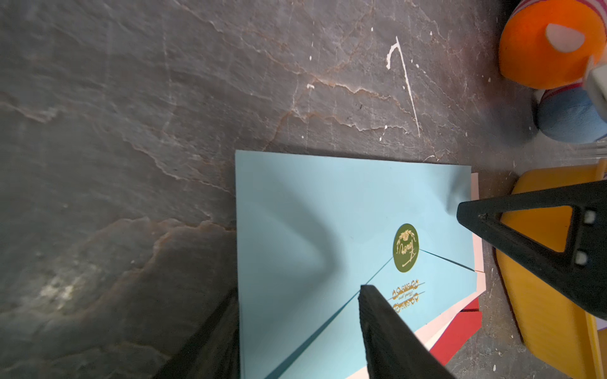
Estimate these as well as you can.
The seal sticker is how far from the camera, in cm?
Answer:
15.0 centimeters
My fingers vs the seal sticker: how far apart, left to right, in cm?
Answer:
Right 7.3 centimeters
